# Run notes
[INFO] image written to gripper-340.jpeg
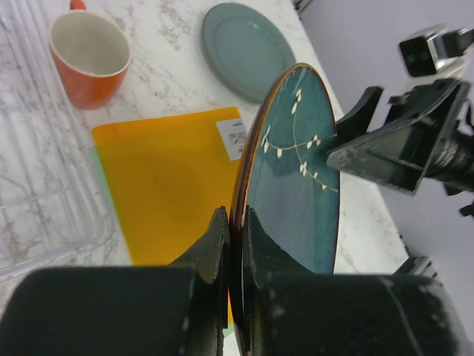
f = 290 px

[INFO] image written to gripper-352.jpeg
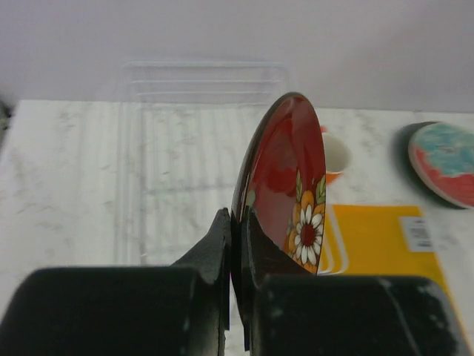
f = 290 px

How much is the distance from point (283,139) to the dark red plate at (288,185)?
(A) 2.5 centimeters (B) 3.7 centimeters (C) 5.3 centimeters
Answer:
(B) 3.7 centimeters
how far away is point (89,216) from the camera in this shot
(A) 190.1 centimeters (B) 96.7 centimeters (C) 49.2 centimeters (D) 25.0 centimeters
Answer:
(C) 49.2 centimeters
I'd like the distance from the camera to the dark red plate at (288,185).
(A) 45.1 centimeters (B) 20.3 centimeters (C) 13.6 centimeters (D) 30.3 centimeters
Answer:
(B) 20.3 centimeters
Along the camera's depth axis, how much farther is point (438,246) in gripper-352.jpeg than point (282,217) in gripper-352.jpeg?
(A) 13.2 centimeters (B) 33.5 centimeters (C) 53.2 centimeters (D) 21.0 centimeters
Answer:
(B) 33.5 centimeters
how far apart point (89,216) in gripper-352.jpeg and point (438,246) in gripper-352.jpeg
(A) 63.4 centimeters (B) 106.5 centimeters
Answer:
(A) 63.4 centimeters
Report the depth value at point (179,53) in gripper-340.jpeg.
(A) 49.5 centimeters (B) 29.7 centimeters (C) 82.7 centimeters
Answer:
(A) 49.5 centimeters
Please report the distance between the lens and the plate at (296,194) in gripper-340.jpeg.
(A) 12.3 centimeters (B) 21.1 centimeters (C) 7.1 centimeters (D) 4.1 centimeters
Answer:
(B) 21.1 centimeters
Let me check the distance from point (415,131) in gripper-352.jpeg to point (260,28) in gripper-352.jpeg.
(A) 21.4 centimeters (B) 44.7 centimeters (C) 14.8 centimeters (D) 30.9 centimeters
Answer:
(B) 44.7 centimeters
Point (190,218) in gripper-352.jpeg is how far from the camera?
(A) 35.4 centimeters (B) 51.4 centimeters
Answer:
(B) 51.4 centimeters
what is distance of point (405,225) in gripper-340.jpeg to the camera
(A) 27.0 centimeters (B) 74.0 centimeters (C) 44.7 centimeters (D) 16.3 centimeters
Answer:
(B) 74.0 centimeters
